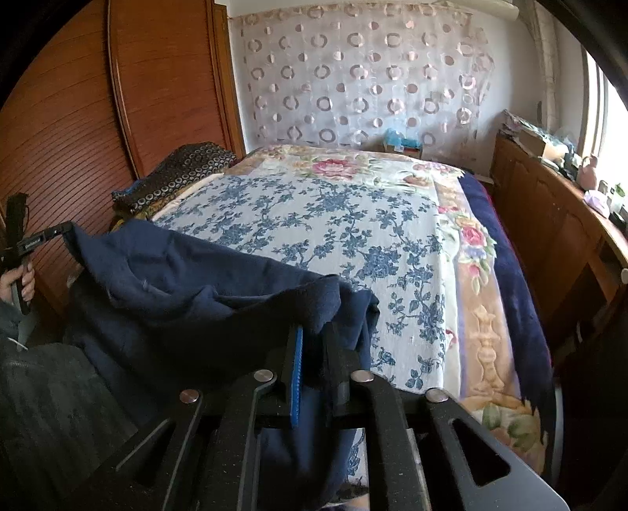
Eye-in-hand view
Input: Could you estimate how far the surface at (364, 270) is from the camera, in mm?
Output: 281
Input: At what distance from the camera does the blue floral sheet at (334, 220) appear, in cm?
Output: 36.7
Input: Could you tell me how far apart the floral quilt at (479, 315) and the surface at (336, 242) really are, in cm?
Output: 44.4
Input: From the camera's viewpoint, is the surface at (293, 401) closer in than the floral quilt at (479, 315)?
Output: yes
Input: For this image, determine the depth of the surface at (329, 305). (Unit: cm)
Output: 12.1
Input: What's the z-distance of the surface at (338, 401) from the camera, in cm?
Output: 6.8
